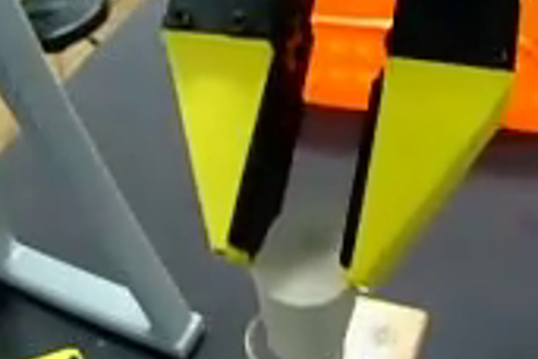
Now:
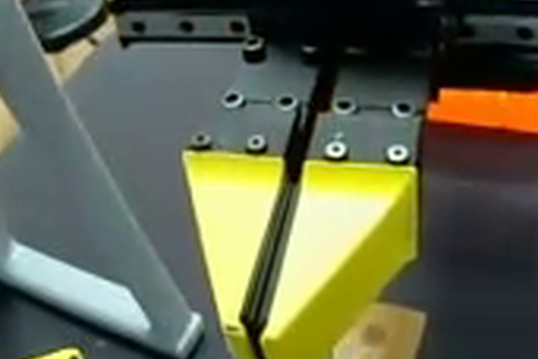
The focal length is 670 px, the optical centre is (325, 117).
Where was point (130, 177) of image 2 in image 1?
[130, 177]
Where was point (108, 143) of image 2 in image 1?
[108, 142]
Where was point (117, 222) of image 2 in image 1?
[117, 220]
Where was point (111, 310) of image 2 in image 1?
[111, 309]
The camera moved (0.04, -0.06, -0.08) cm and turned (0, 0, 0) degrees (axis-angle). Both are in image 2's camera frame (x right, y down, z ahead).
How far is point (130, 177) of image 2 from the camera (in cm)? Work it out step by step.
Same point in image 1: (130, 177)
Lens distortion: too large to triangulate
Estimated depth ~ 47.8 cm
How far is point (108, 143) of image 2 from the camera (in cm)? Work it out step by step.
Same point in image 1: (108, 142)
Lens distortion: too large to triangulate
Estimated depth ~ 51.0 cm
